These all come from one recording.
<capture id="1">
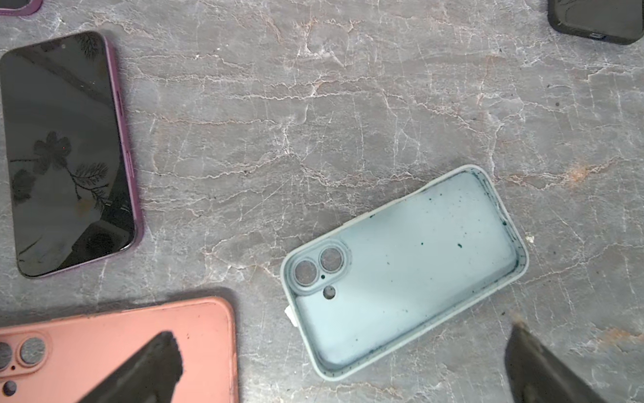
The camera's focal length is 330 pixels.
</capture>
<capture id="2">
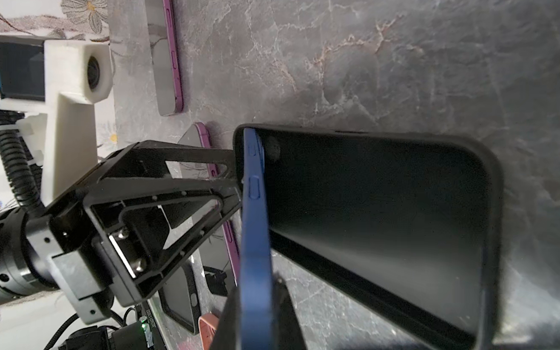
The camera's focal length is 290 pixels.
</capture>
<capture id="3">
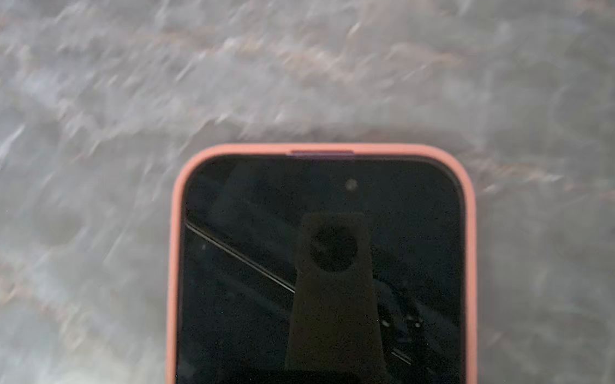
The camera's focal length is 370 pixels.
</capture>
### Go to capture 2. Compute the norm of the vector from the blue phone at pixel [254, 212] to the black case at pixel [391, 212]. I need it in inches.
2.4 inches.

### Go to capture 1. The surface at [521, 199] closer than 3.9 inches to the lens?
No.

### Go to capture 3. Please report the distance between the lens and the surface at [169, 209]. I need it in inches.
3.6 inches.

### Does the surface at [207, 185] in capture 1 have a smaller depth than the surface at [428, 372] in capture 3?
No.

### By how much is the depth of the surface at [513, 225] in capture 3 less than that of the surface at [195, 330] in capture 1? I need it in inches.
5.0 inches.

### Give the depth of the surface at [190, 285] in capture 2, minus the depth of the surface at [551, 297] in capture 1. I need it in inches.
4.8 inches.

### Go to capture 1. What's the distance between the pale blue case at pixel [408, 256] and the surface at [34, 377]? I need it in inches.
9.0 inches.

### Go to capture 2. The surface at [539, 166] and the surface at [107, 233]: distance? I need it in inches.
7.0 inches.

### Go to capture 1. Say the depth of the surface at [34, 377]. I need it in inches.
8.3 inches.

